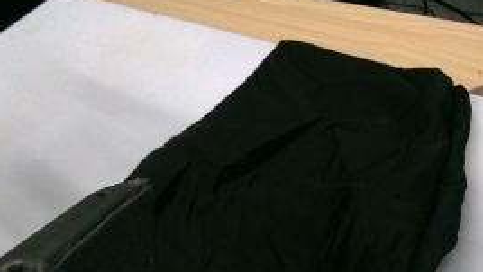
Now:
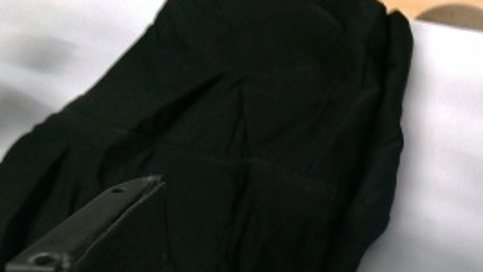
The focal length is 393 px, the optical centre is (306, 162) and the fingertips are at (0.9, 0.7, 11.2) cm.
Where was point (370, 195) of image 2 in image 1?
[442, 219]
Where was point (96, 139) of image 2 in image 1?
[215, 159]
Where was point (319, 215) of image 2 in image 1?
[408, 228]
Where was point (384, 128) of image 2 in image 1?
[452, 172]
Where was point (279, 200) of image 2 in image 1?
[377, 214]
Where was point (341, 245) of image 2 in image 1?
[423, 253]
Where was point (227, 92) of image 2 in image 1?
[323, 133]
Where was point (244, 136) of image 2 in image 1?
[340, 166]
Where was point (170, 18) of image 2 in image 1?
[268, 72]
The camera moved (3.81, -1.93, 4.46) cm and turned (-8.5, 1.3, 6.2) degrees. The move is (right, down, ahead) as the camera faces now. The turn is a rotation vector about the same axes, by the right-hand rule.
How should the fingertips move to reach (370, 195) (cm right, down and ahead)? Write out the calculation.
Match in image 1: (442, 219)
Lens distortion: small
Corrected for the turn = (442, 219) rotated by (8.5, -1.3, -6.2) degrees = (433, 146)
Parallax in x = 433 - 370 = 63 px
Pixels from centre = 433 - 306 = 127 px
Depth = (focal length * move right - pixels from centre * move ahead) / parallax = (393 * 3.81 - 127 * 4.46) / 63 = (1497.33 - 566.42) / 63 = 930.91 / 63 = 14.8 cm
Right of the camera = (x - centre x) * depth / focal length = (370 - 306) * 14.8 / 393 = 2.4 cm
Down from the camera = (y - centre y) * depth / focal length = (195 - 162) * 14.8 / 393 = 1.2 cm
Offset = (right, down, depth) - fingertips = (2.4, 1.2, 14.8) - (0.9, 0.7, 11.2) = (1.5, 0.5, 3.6) cm
Between the fingers? no
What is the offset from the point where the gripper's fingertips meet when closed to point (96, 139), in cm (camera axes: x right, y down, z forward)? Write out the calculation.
Match in image 1: (215, 159)
Lens distortion: small
Corrected for the turn = (215, 159) rotated by (8.5, -1.3, -6.2) degrees = (202, 111)
Parallax in x = 202 - 96 = 106 px
Pixels from centre = 202 - 306 = -104 px
Depth = (focal length * move right - pixels from centre * move ahead) / parallax = (393 * 3.81 - (-104) * 4.46) / 106 = (1497.33 - (-463.84)) / 106 = 1961.17 / 106 = 18.5 cm
Right of the camera = (x - centre x) * depth / focal length = (96 - 306) * 18.5 / 393 = -9.9 cm
Down from the camera = (y - centre y) * depth / focal length = (139 - 162) * 18.5 / 393 = -1.1 cm
Offset = (right, down, depth) - fingertips = (-9.9, -1.1, 18.5) - (0.9, 0.7, 11.2) = (-10.8, -1.8, 7.3) cm
Between the fingers? no
